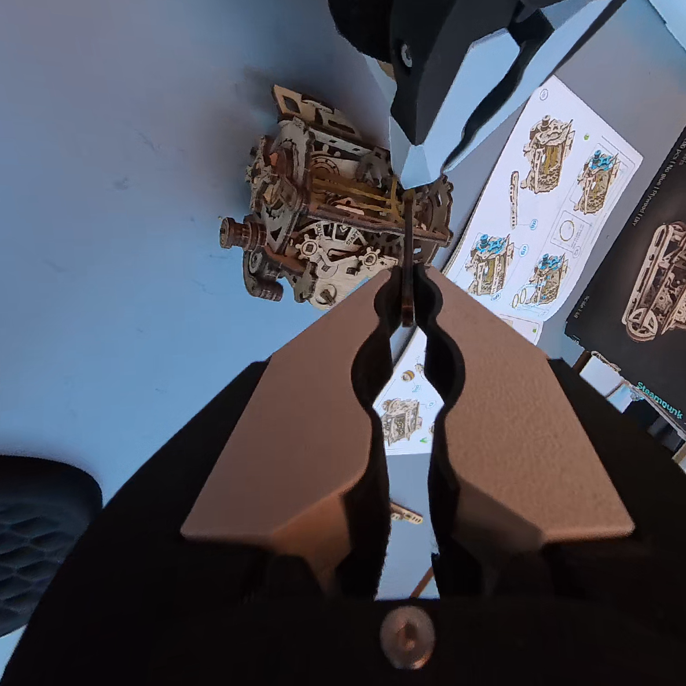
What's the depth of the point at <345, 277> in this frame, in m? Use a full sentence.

The point at <345, 277> lies at roughly 0.202 metres from the camera.

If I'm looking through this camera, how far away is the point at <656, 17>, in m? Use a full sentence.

In this image, the depth of the point at <656, 17> is roughly 0.259 metres.

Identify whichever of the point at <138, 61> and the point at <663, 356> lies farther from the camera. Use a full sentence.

In terms of distance to the camera, between the point at <138, 61> and the point at <663, 356> the larger belongs to the point at <663, 356>.

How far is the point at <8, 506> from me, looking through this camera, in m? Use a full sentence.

The estimated depth of the point at <8, 506> from the camera is 0.258 metres.

